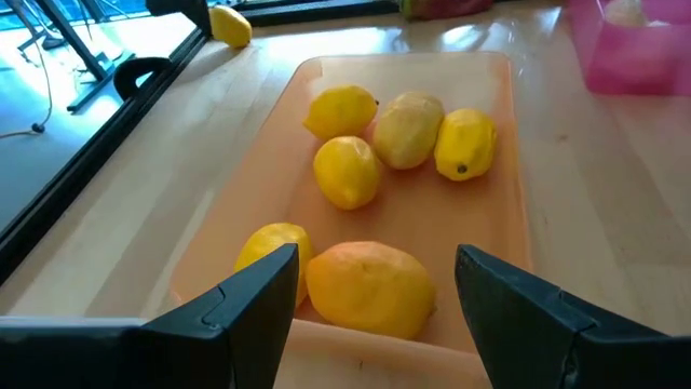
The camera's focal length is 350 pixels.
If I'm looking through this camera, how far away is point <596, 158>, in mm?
283 millimeters

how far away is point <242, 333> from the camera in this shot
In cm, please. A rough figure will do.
6 centimeters

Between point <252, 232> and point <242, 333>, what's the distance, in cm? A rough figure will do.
20 centimeters

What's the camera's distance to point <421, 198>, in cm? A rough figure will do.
28 centimeters

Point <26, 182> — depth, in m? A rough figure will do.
1.93 meters

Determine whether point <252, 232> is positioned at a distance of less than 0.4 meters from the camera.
Yep

